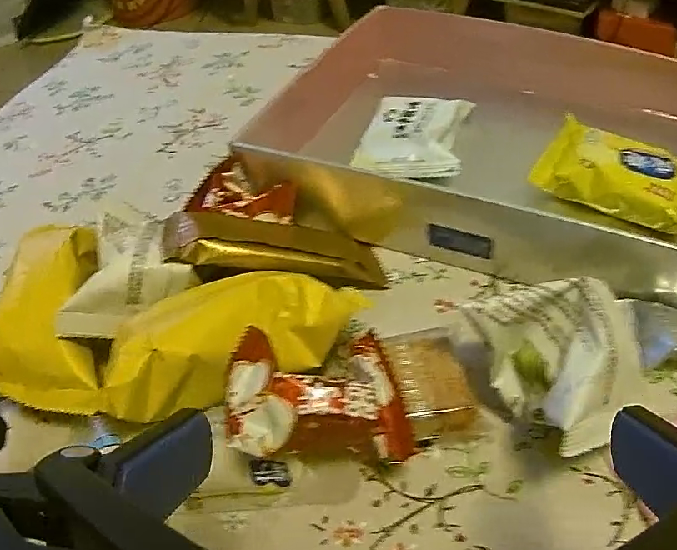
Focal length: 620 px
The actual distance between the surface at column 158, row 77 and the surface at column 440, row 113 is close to 25.4 cm.
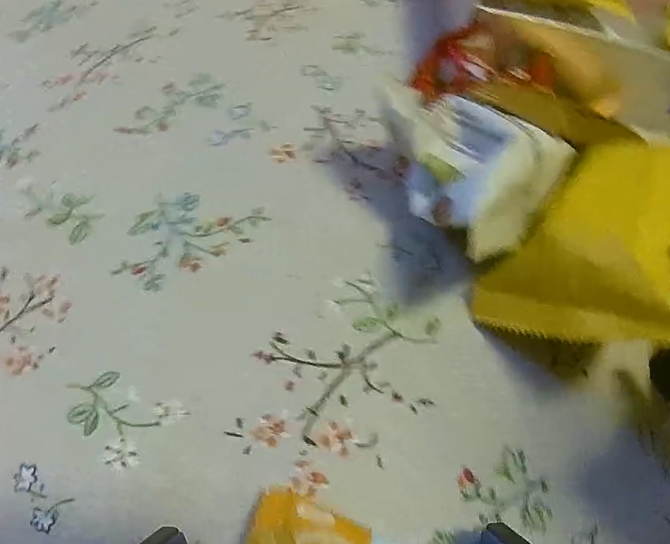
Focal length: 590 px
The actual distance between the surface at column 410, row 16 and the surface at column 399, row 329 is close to 20.5 cm.
